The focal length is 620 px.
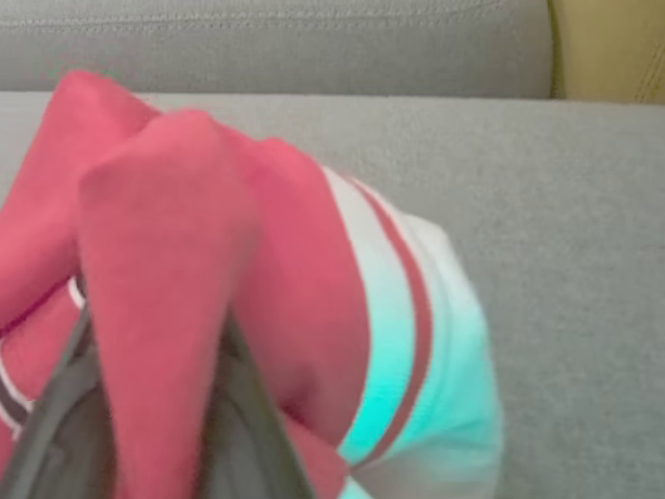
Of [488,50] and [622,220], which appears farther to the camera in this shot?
[488,50]

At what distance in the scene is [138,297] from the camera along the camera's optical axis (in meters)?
0.075

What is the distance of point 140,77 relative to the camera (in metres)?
0.447

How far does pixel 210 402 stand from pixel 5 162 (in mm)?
240

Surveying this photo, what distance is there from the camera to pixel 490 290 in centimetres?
22.3

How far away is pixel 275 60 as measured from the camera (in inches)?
17.48

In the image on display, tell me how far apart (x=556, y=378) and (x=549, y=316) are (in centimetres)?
2.3

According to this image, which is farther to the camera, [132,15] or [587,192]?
[132,15]

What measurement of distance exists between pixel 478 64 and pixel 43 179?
0.394 metres

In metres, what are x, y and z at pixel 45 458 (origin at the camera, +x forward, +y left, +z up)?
(0.062, 0.030, -0.023)

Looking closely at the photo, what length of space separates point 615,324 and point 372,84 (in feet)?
0.907

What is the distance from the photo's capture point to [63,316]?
0.365 ft

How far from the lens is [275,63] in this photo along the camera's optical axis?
0.444 meters

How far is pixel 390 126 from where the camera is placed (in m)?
0.298

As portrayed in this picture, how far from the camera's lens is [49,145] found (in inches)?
4.75

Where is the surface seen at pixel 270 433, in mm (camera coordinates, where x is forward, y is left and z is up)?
(70, 7, -20)

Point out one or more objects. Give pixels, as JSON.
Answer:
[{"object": "garment", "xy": [160, 245]}]

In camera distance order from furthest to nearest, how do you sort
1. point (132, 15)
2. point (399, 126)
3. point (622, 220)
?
point (132, 15)
point (399, 126)
point (622, 220)
